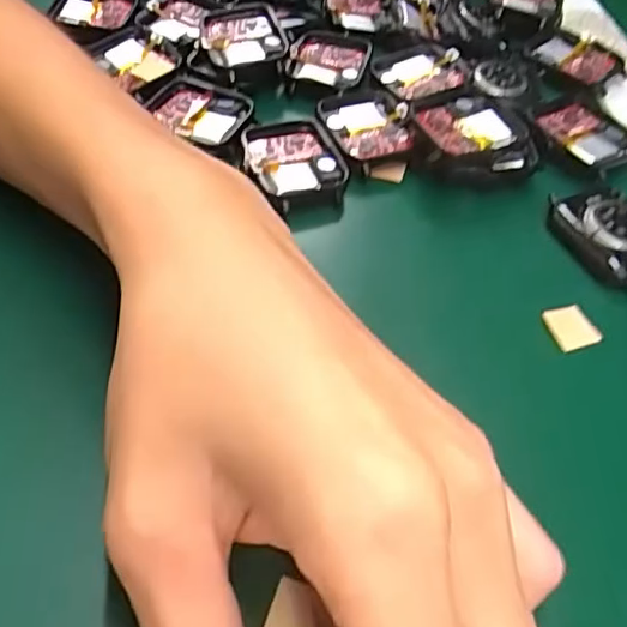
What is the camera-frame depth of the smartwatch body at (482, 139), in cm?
28.2
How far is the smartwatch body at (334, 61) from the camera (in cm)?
32.5
